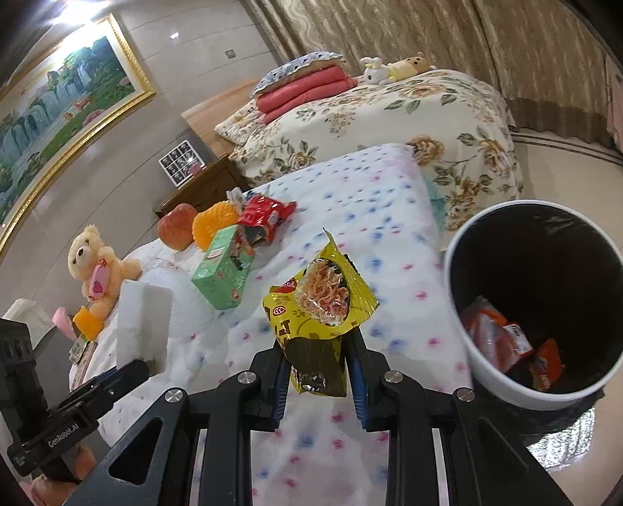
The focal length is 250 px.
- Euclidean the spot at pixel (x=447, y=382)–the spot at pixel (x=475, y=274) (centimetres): 15
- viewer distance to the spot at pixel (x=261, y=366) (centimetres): 9
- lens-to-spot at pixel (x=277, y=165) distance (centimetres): 127
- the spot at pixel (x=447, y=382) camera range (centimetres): 11
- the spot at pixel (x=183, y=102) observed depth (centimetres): 143
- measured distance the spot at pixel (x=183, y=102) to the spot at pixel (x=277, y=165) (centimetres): 106
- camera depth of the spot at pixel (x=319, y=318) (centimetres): 9
